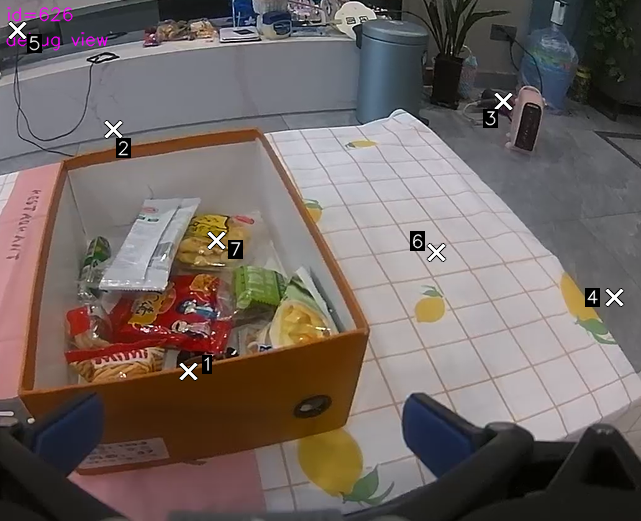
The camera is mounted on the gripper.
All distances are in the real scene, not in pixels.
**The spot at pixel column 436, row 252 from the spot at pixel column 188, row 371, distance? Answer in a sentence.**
The distance of the spot at pixel column 436, row 252 from the spot at pixel column 188, row 371 is about 34.3 cm.

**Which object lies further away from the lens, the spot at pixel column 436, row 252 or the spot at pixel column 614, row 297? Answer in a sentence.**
Of the pair the spot at pixel column 436, row 252 and the spot at pixel column 614, row 297, the one farther out is the spot at pixel column 614, row 297.

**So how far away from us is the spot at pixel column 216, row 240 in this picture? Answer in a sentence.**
The depth of the spot at pixel column 216, row 240 is 42.6 cm.

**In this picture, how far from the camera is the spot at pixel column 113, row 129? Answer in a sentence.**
Along the camera's viewing axis, the spot at pixel column 113, row 129 is 153.1 cm out.

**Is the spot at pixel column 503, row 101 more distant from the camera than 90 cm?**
Yes.

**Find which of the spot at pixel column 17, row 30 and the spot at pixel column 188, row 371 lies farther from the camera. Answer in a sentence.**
Of the spot at pixel column 17, row 30 and the spot at pixel column 188, row 371, the one with the larger depth is the spot at pixel column 17, row 30.

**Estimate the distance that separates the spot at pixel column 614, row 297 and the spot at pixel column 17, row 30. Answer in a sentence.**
The direct distance between the spot at pixel column 614, row 297 and the spot at pixel column 17, row 30 works out to 219.9 cm.

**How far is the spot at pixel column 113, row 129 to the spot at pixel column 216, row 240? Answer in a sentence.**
Measured in 3D, the distance from the spot at pixel column 113, row 129 to the spot at pixel column 216, row 240 is 136.4 cm.

